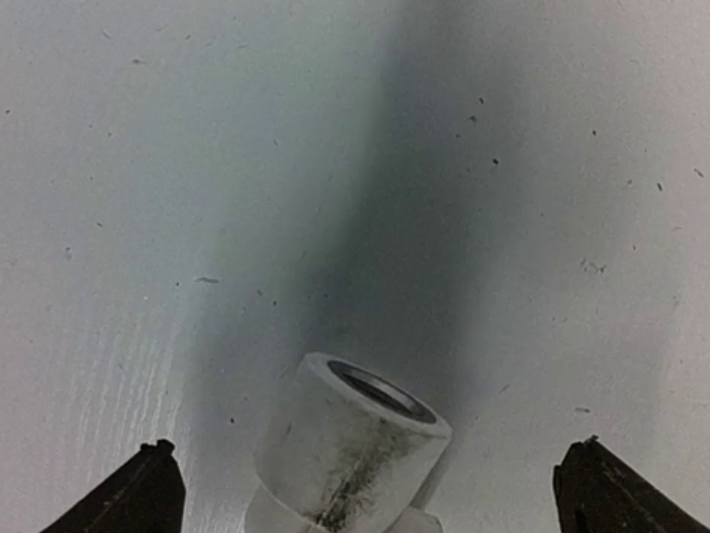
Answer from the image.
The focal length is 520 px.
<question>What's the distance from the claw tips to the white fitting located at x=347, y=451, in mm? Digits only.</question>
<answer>8</answer>
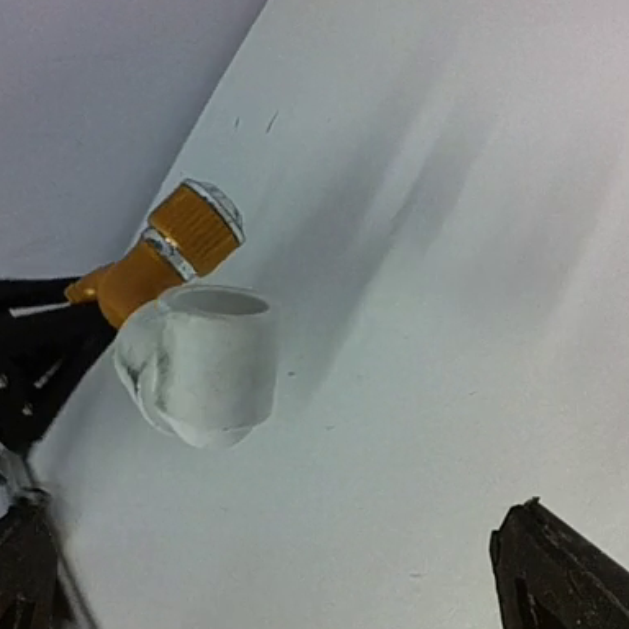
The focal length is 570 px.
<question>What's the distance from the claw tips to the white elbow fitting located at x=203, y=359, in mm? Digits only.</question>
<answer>81</answer>
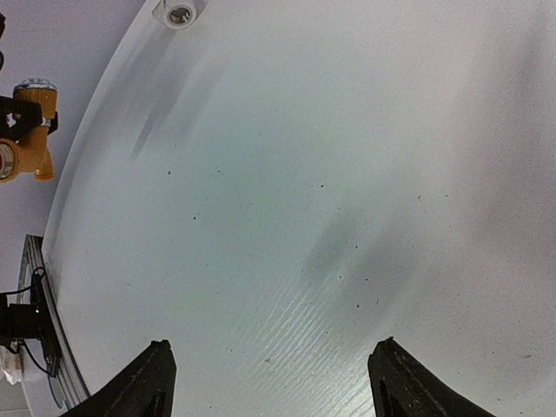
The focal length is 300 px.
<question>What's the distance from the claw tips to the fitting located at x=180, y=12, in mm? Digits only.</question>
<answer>346</answer>
